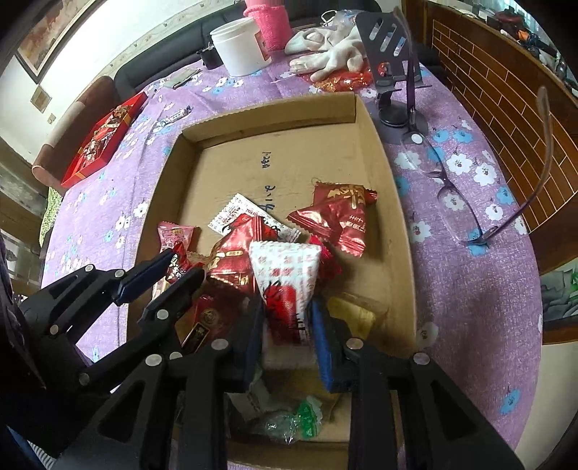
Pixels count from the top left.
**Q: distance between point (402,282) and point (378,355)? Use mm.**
62 millimeters

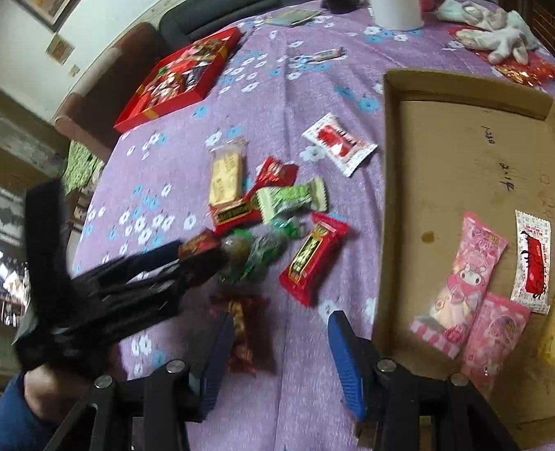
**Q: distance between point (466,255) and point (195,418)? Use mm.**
172 millimeters

